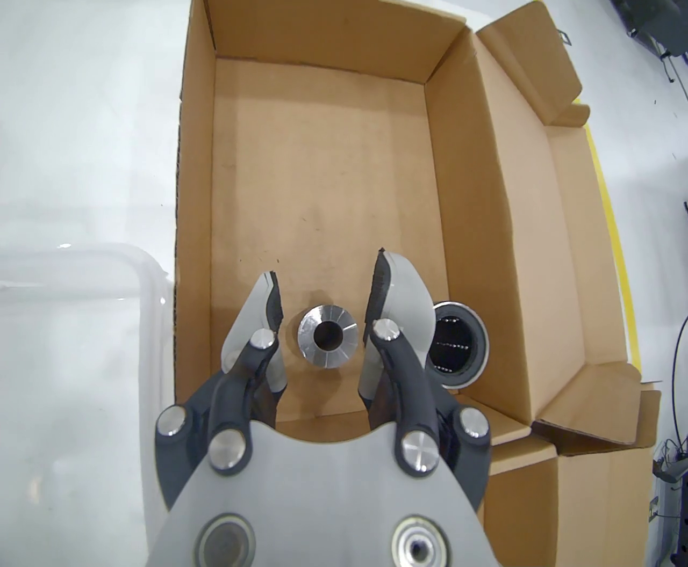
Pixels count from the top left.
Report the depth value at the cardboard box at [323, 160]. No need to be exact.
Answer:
About 9 inches.
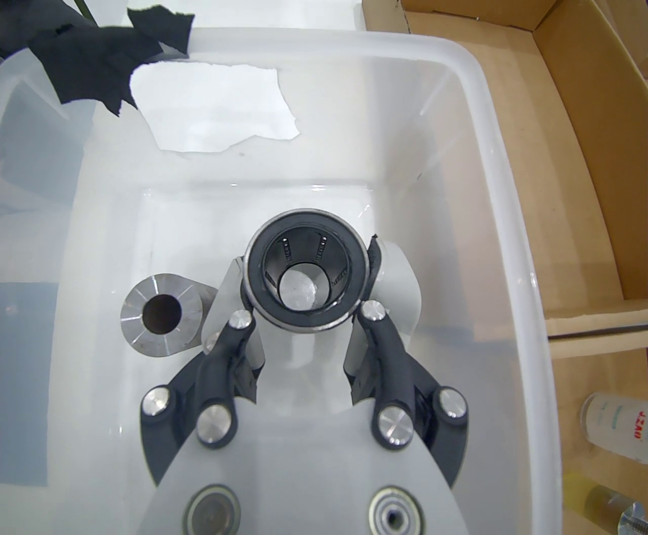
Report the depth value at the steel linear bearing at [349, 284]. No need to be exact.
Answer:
About 4 inches.
